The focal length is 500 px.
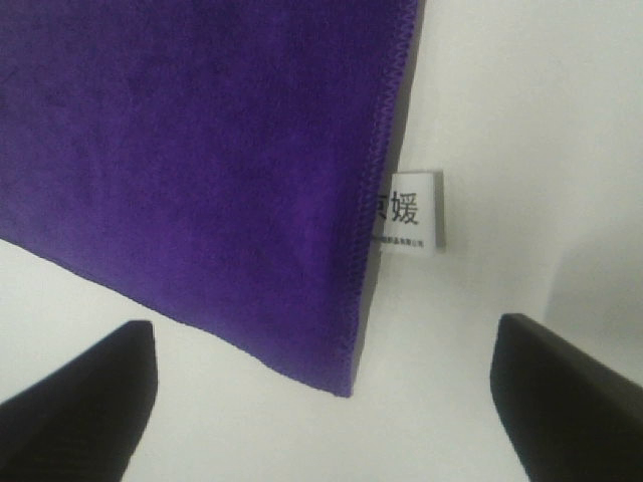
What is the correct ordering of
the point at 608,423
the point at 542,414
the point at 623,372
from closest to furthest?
the point at 608,423 → the point at 542,414 → the point at 623,372

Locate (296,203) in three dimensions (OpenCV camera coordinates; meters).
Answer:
(-0.008, -0.007, 0.166)

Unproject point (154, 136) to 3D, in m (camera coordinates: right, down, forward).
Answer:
(-0.064, -0.034, 0.194)

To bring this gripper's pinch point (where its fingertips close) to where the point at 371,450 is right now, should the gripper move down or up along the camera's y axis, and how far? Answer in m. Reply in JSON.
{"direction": "down", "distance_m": 0.040}

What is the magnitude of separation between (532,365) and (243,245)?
10.9 centimetres

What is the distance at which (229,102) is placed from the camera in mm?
173

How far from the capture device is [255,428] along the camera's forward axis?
0.182 meters

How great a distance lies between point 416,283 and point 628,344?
52 mm

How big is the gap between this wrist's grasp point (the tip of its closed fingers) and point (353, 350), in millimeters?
40

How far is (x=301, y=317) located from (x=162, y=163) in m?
0.081

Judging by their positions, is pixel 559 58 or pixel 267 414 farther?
pixel 267 414

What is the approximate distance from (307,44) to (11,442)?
0.124 m

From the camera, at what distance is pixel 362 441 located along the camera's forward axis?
16.1cm

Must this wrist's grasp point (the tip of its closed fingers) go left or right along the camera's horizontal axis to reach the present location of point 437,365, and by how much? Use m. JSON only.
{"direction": "right", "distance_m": 0.033}

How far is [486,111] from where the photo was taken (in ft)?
0.409

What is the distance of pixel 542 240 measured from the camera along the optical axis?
0.406 ft

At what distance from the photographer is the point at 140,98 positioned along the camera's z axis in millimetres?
193

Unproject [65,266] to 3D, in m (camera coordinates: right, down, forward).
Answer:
(-0.124, 0.021, 0.245)

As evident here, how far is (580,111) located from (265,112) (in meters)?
0.093

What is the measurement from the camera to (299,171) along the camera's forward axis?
0.163 m

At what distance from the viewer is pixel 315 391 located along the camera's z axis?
16.7cm

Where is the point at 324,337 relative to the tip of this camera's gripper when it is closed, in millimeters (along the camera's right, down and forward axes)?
(1, 7, 47)

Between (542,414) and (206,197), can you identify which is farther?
(206,197)

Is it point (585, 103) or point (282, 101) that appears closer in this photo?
point (585, 103)

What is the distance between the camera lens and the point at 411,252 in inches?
5.57

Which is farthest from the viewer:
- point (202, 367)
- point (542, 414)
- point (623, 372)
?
point (202, 367)

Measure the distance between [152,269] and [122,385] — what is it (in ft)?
0.369
